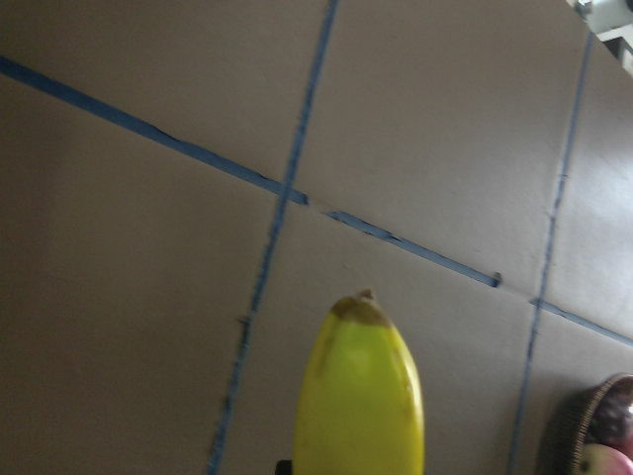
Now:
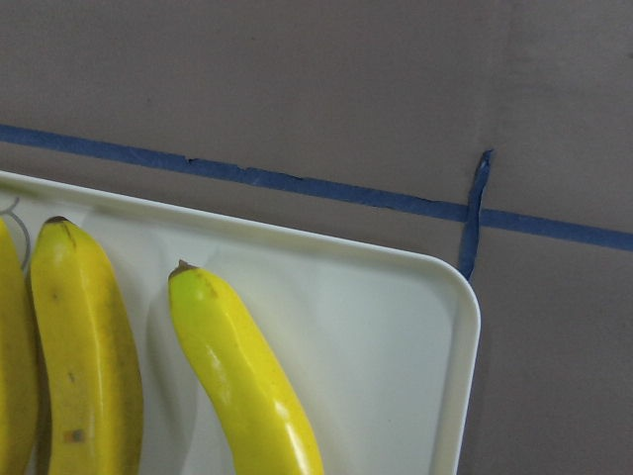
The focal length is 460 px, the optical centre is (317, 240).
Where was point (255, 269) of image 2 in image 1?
out of view
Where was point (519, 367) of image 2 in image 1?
out of view
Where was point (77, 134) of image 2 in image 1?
out of view
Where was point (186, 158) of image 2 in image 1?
out of view
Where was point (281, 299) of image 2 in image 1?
out of view
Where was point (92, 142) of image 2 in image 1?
out of view
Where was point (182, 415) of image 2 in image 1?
out of view
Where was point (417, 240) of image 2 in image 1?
out of view
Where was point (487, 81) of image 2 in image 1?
out of view
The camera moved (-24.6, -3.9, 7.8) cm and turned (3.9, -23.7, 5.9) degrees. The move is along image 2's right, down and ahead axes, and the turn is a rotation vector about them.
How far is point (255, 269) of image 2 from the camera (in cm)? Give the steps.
Match in image 1: out of view, so can't triangulate
Estimated depth: about 25.0 cm
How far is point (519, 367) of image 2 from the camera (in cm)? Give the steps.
Match in image 1: out of view, so can't triangulate
Estimated depth: about 24.7 cm
